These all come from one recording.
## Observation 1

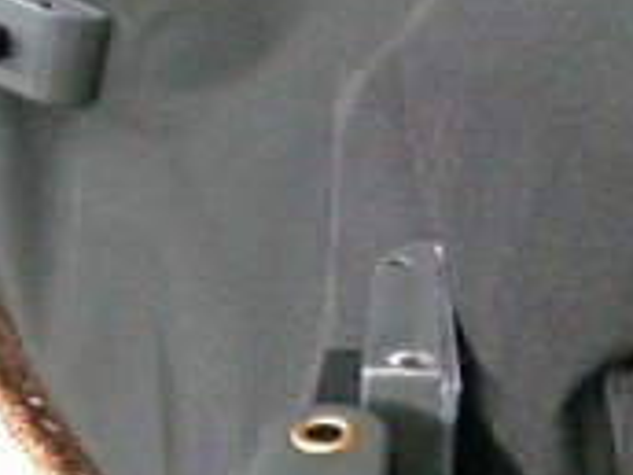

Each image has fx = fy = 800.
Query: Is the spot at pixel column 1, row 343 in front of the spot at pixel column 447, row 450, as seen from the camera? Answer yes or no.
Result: No
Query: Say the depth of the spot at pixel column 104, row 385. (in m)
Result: It's about 0.183 m away.
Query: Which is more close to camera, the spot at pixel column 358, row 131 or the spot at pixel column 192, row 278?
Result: Looks like the spot at pixel column 358, row 131.
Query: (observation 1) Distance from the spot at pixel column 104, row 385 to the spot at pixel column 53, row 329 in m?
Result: Somewhere around 0.020 m.
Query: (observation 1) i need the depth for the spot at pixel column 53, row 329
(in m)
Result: Close to 0.192 m.
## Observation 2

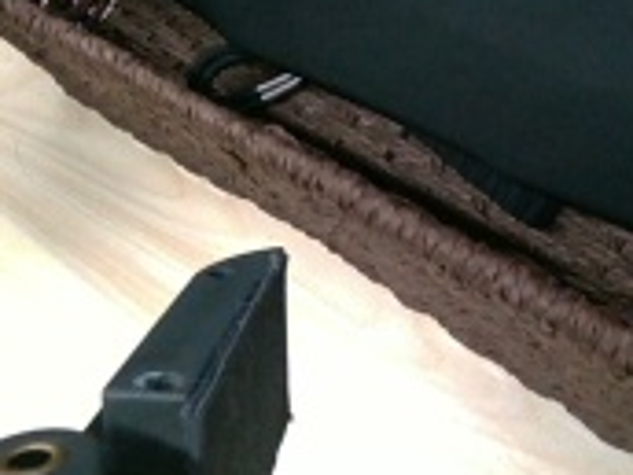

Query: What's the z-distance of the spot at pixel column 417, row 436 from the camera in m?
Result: That's 0.266 m.
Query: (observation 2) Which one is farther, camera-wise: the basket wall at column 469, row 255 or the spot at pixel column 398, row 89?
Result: The spot at pixel column 398, row 89, by depth.
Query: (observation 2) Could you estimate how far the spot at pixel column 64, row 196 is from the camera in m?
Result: Close to 0.386 m.
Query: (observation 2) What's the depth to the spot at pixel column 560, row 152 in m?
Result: Somewhere near 0.237 m.
